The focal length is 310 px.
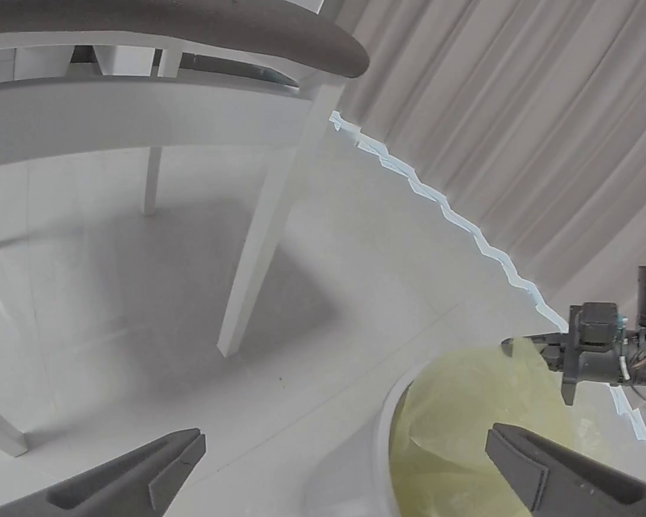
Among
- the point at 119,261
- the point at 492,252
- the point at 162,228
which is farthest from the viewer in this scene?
the point at 492,252

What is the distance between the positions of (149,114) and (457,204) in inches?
55.53

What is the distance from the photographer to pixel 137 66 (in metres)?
0.787

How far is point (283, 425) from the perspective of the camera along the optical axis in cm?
41.5

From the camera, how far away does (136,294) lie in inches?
18.64

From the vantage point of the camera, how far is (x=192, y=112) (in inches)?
6.82

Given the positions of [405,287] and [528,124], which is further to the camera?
[528,124]

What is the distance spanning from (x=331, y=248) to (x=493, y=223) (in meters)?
0.893

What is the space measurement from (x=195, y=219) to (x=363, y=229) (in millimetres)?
490

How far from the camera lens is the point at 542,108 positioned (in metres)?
1.012

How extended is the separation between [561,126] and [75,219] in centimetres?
160.2

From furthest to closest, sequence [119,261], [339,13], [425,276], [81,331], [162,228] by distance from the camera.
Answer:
[339,13] > [425,276] > [162,228] > [119,261] > [81,331]

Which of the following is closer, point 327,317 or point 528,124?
point 327,317

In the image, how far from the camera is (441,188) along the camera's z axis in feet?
4.692

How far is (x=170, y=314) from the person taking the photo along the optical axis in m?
0.475

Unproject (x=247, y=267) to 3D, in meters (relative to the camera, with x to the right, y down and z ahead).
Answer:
(-0.086, 0.009, 0.348)

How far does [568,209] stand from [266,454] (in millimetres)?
1333

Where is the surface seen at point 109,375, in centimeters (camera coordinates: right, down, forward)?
(-30.3, 15.9, 36.2)

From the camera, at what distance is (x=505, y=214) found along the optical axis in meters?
1.214

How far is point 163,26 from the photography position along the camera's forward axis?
0.363ft

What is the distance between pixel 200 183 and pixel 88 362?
0.535 meters

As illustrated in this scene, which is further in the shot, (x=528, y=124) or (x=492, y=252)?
(x=492, y=252)

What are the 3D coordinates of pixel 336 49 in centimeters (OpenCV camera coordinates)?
(0.7, -13.9, 18.3)
